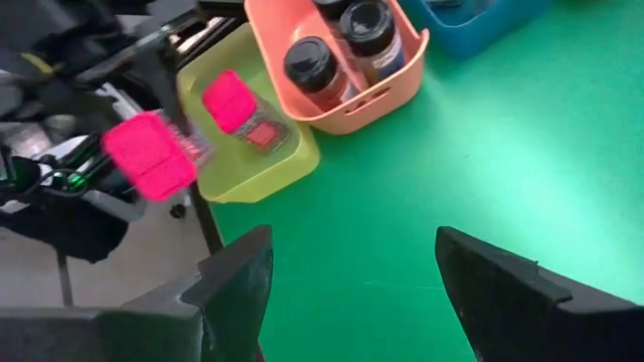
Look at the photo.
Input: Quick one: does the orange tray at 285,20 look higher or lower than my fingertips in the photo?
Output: higher
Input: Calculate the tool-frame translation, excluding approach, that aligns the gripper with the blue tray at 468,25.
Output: right: 0.114 m, up: 0.085 m
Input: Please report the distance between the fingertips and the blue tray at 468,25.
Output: 0.260 m
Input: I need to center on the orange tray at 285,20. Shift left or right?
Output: left
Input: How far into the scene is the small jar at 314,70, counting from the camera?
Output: 0.274 m
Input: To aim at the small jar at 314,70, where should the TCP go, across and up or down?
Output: left: 0.020 m, up: 0.048 m
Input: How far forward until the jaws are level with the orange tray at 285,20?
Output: 0.354 m
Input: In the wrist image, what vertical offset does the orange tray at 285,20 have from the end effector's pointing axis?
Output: up: 0.103 m
